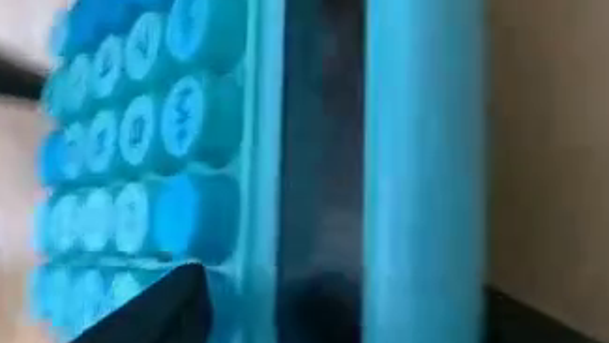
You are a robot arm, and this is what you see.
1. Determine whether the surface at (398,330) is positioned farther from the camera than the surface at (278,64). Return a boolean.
false
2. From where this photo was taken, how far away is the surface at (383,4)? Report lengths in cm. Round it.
around 8cm
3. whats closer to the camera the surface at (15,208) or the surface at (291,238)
the surface at (291,238)
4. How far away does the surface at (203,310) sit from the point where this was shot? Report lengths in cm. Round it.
around 9cm
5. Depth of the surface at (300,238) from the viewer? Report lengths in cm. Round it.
around 9cm
